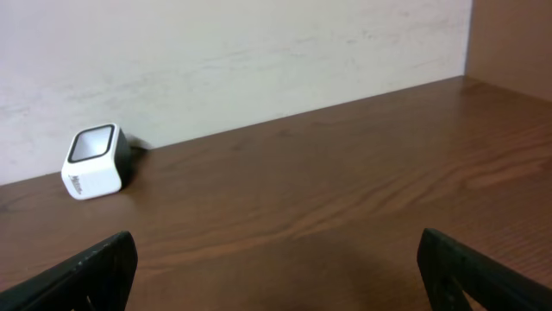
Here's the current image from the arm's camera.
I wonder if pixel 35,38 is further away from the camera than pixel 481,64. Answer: no
